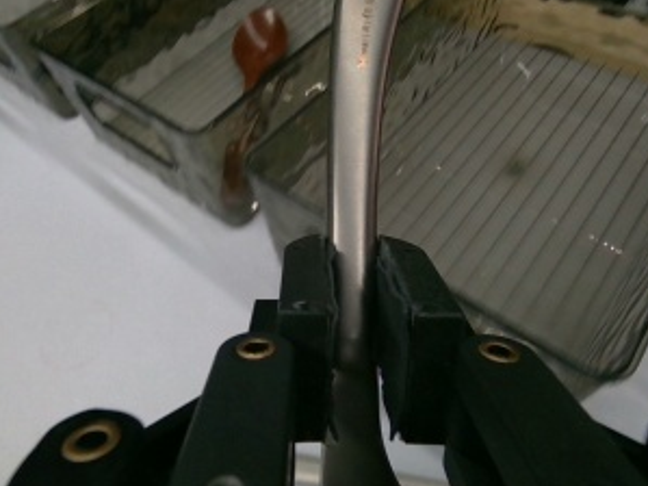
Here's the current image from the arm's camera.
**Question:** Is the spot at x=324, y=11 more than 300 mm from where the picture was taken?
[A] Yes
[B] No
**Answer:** A

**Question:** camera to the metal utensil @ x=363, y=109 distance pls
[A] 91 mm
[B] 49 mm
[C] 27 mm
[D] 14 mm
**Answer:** A

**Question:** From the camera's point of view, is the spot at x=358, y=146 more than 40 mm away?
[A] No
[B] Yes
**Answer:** B

